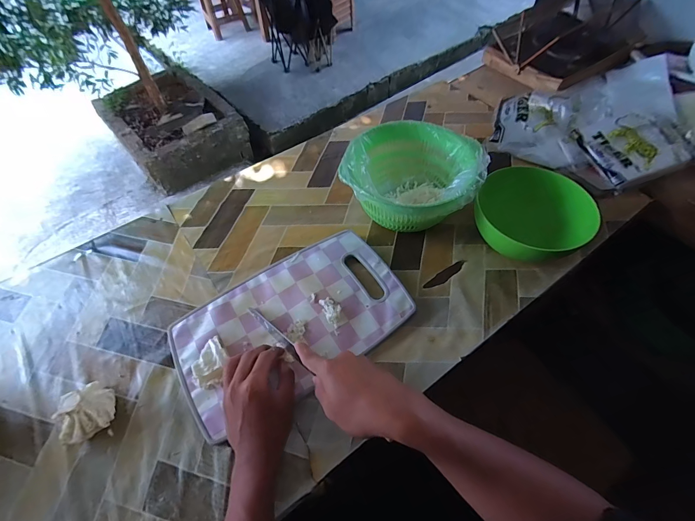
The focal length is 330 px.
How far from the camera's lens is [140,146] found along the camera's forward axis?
1.956m

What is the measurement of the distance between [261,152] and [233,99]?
0.438m

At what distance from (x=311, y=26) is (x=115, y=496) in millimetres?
2795

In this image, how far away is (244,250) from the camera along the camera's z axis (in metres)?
0.613

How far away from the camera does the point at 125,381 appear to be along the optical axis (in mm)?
482

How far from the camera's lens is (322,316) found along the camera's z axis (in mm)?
515

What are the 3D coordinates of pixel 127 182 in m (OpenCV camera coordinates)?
(-1.440, -0.510, 2.131)

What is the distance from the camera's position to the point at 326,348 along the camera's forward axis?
48.5 centimetres

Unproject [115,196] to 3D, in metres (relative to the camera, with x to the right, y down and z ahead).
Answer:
(-1.464, -0.402, 2.060)

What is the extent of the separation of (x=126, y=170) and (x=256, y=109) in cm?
98.1

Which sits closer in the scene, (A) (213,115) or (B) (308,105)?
(A) (213,115)

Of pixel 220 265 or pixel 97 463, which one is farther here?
pixel 220 265

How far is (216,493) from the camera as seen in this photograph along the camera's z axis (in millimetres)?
400

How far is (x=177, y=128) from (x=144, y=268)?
188.0cm

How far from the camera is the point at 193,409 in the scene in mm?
449

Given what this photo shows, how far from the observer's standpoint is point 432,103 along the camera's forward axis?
85.6cm

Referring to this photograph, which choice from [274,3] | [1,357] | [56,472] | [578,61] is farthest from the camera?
[274,3]

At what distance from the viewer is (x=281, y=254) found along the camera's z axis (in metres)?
0.613

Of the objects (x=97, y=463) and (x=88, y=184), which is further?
(x=88, y=184)

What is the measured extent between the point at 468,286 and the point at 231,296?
15.71 inches

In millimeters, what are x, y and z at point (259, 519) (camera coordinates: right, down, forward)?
(-93, 272, 341)

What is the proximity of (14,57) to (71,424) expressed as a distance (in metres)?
2.119

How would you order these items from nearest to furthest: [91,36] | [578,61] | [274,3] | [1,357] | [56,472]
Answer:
[56,472] → [1,357] → [578,61] → [91,36] → [274,3]
